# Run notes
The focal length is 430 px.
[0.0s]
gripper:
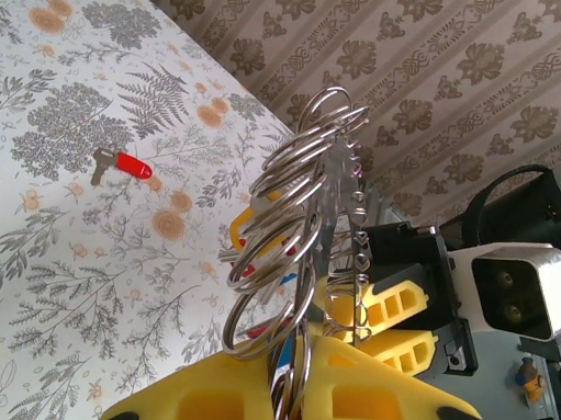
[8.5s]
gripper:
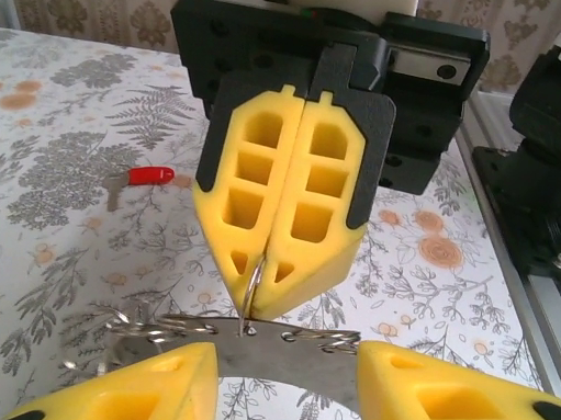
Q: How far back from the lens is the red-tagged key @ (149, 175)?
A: The red-tagged key @ (149, 175) sits about 40.9 centimeters away.
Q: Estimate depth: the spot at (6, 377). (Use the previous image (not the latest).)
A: Close to 32.3 centimeters.
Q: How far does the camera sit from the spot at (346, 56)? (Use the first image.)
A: The camera is 71.8 centimeters from the spot at (346, 56).
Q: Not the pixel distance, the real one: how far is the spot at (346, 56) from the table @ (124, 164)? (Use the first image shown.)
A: About 42.5 centimeters.
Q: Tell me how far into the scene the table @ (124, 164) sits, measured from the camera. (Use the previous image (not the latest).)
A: Depth: 48.7 centimeters.
